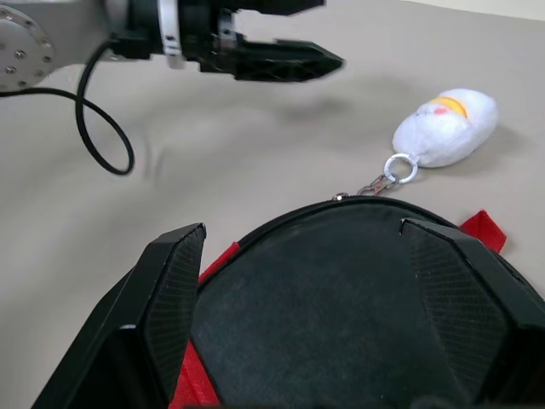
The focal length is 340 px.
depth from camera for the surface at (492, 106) around 23.0 cm
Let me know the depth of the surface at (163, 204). around 26.3 cm
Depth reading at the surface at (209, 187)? around 26.6 cm
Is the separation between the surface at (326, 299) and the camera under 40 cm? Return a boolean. true
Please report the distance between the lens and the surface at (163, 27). around 20.9 cm
